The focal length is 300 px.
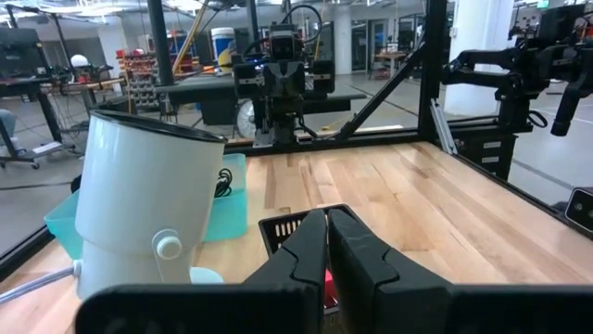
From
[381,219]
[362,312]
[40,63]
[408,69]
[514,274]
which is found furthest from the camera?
[40,63]

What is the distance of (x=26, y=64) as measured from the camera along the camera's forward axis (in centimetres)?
334.1

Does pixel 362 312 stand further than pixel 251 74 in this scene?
No

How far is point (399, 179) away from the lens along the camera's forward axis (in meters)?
0.579

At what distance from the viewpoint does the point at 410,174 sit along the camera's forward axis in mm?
593

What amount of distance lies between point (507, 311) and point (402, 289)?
2.1cm

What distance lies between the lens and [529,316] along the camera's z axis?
0.116ft

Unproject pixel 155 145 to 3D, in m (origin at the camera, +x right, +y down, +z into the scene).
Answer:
(-0.100, -0.017, 0.208)

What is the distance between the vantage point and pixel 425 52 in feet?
2.293

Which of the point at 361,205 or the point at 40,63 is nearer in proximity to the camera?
the point at 361,205

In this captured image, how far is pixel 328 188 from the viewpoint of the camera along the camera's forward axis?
1.842 feet

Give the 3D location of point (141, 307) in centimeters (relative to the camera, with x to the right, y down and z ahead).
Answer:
(-1.9, 1.6, 3.5)

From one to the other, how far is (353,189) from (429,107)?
0.350 m

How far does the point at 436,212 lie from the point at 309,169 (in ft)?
0.913

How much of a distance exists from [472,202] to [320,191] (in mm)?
250

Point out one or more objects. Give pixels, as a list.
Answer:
- stand (148, 218)

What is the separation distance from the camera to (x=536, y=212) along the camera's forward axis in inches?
17.10

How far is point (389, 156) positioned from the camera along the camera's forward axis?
0.695 m
